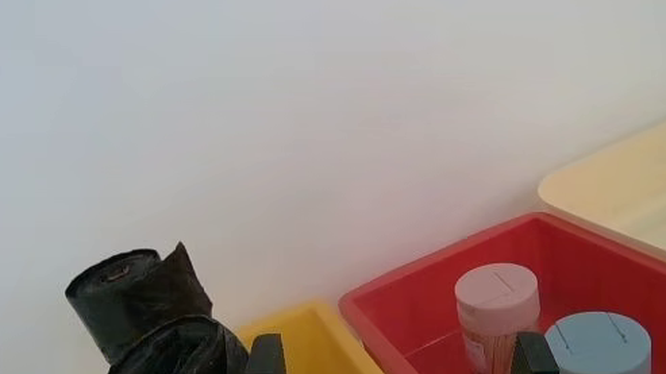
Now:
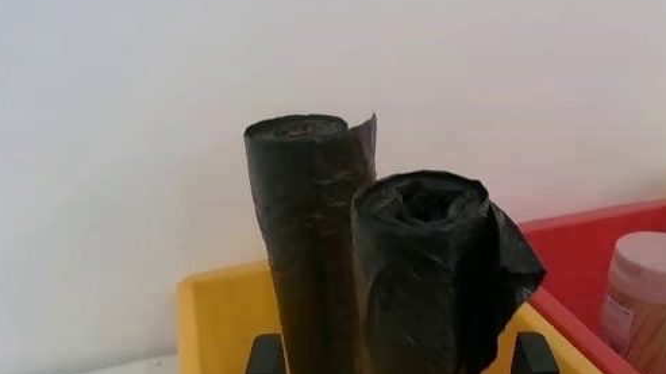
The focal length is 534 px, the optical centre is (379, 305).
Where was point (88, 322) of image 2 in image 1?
out of view
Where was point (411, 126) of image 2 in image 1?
[257, 215]
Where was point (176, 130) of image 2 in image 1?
[32, 279]
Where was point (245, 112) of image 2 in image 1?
[92, 248]
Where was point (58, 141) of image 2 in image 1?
out of view
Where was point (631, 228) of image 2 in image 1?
[493, 253]
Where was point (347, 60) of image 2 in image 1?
[176, 177]
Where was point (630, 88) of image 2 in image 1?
[464, 124]
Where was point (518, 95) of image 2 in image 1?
[354, 160]
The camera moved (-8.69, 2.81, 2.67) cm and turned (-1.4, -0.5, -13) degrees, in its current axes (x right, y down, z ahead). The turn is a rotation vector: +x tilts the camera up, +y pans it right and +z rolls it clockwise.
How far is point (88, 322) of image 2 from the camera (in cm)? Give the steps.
Same point in image 1: out of view, so can't triangulate
Estimated depth ≈ 34.8 cm
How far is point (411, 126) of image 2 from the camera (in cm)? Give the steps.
Same point in image 1: (257, 215)
Lens distortion: small
Corrected for the turn = (257, 215) rotated by (1.4, 0.5, 13) degrees = (286, 177)
Parallax in x = 286 - 411 = -125 px
Pixels from centre = 286 - 379 = -93 px
Depth = (focal length * move right - pixels from centre * move ahead) / parallax = (534 * (-8.69) - (-93) * 2.67) / (-125) = (-4640.46 - (-248.31)) / (-125) = -4392.15 / (-125) = 35.1 cm
